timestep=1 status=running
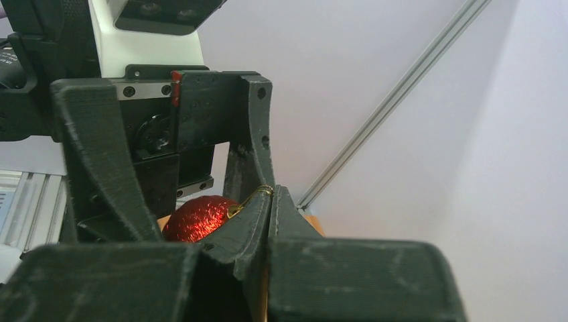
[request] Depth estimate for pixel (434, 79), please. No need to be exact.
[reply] ~751 millimeters.
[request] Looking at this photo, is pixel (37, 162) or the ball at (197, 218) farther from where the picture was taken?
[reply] Pixel (37, 162).
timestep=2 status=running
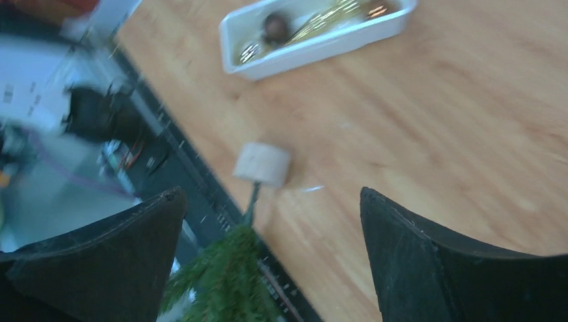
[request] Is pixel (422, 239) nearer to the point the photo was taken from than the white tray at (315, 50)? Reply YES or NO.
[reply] YES.
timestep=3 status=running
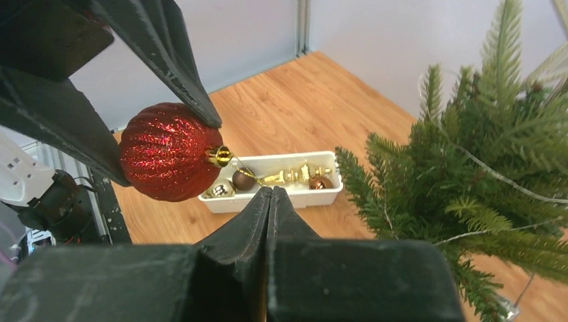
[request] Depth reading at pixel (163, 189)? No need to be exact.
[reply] ~150 millimeters.
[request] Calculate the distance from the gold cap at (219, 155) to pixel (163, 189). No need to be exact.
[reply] ~34 millimeters.
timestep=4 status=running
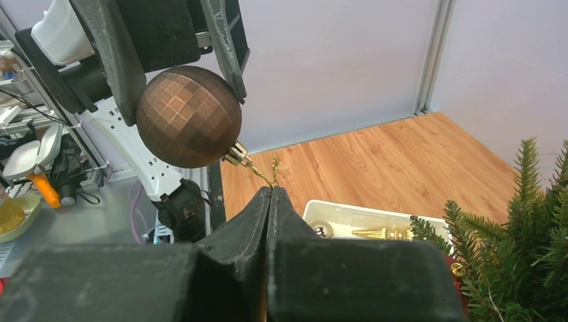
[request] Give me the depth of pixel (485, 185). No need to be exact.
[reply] ~665 millimeters.
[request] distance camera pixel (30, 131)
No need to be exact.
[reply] ~1116 millimeters.
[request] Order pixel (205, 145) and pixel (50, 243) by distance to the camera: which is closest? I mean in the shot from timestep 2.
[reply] Pixel (50, 243).
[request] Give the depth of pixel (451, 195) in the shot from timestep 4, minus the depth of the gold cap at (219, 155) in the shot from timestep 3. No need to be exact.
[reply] 502 millimeters.
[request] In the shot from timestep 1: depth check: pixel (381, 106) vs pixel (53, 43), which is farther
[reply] Pixel (381, 106).
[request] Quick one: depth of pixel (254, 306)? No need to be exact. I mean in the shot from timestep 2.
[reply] ~341 millimeters.
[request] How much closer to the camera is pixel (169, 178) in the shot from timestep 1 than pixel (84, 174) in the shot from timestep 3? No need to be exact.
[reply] 468 millimeters.
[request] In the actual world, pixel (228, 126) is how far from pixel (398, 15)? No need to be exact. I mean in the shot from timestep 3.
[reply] ~478 millimeters.
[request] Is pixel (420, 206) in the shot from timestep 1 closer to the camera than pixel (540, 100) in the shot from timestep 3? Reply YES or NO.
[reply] NO.
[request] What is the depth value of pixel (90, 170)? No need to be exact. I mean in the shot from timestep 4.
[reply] ~813 millimeters.
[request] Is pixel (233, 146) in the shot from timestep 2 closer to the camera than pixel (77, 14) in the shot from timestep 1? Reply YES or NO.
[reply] NO.
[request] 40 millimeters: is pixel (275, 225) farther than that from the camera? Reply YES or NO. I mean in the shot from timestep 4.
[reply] YES.
